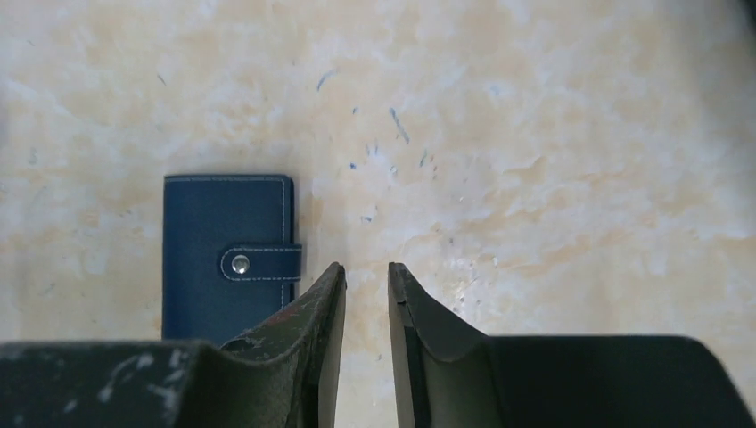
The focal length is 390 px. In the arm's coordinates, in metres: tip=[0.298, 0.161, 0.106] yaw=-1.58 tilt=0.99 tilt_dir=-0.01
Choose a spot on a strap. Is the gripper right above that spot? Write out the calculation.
Strap: at (253, 262)
Spot straight below the gripper: (370, 267)
Gap right in the picture ≈ -0.065 m
Gap up in the picture ≈ 0.002 m
Picture right, in the arm's axes = (cos(yaw), sin(yaw)) = (cos(-1.58), sin(-1.58)) = (-0.009, -1.000)
Picture up, in the arm's axes = (-sin(yaw), cos(yaw)) = (1.000, -0.009)
Move = gap right · picture right + gap up · picture up = -0.065 · (-0.009, -1.000) + 0.002 · (1.000, -0.009) = (0.003, 0.065) m
Target = tip + move = (0.298, 0.161) + (0.003, 0.065) = (0.301, 0.226) m
Distance to move = √(0.003² + 0.065²) = 0.065 m
Lined up (within 0.02 m)? 0.065 ≥ 0.02, so no
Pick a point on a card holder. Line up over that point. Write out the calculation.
Card holder: at (232, 253)
Spot straight below the gripper: (370, 267)
Gap right in the picture ≈ -0.077 m
Gap up in the picture ≈ 0.007 m
Picture right, in the arm's axes = (cos(yaw), sin(yaw)) = (cos(-1.58), sin(-1.58)) = (-0.009, -1.000)
Picture up, in the arm's axes = (-sin(yaw), cos(yaw)) = (1.000, -0.009)
Move = gap right · picture right + gap up · picture up = -0.077 · (-0.009, -1.000) + 0.007 · (1.000, -0.009) = (0.008, 0.077) m
Target = tip + move = (0.298, 0.161) + (0.008, 0.077) = (0.306, 0.238) m
Distance to move = √(0.008² + 0.077²) = 0.077 m
Lined up to begin with (within 0.02 m)? 0.077 ≥ 0.02, so no
